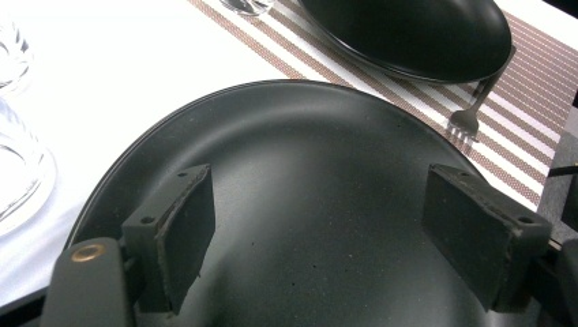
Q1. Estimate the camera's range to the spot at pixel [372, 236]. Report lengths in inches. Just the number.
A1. 6.2

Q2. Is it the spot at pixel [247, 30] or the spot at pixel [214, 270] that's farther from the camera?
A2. spot at pixel [247, 30]

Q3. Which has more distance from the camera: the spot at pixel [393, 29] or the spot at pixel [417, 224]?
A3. spot at pixel [393, 29]

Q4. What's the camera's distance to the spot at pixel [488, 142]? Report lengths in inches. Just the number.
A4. 9.3

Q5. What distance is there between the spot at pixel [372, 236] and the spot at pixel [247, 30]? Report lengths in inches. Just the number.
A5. 7.5

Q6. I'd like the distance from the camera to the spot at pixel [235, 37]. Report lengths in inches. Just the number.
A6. 9.4

